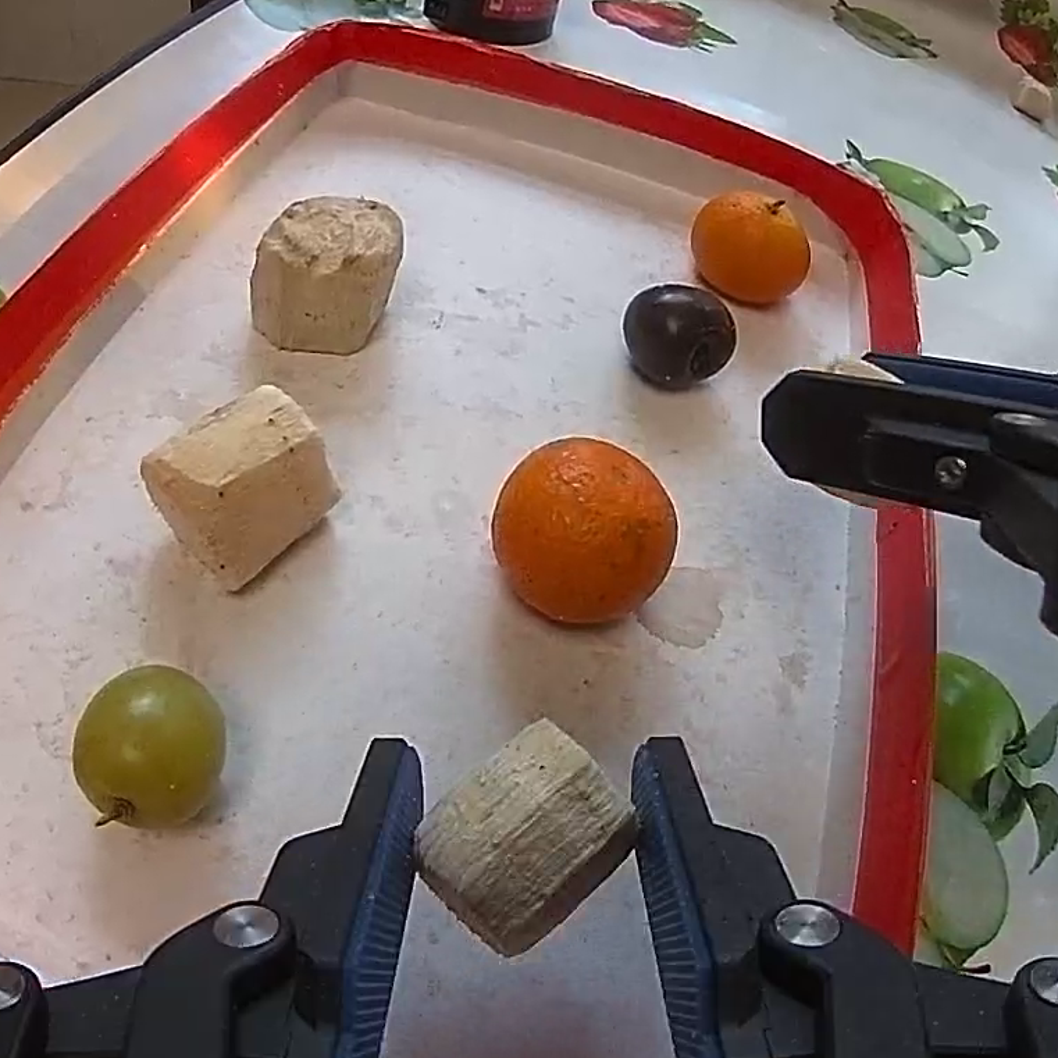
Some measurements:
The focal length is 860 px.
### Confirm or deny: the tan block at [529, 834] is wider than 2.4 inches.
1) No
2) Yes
1) No

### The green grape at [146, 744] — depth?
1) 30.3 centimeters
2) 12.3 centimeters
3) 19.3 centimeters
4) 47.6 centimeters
2) 12.3 centimeters

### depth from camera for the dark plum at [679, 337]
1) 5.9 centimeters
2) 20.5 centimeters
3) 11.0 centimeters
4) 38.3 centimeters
2) 20.5 centimeters

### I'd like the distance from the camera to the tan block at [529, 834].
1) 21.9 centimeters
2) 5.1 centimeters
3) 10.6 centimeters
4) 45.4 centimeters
3) 10.6 centimeters

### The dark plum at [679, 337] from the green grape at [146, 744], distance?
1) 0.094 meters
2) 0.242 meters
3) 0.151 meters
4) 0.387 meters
3) 0.151 meters

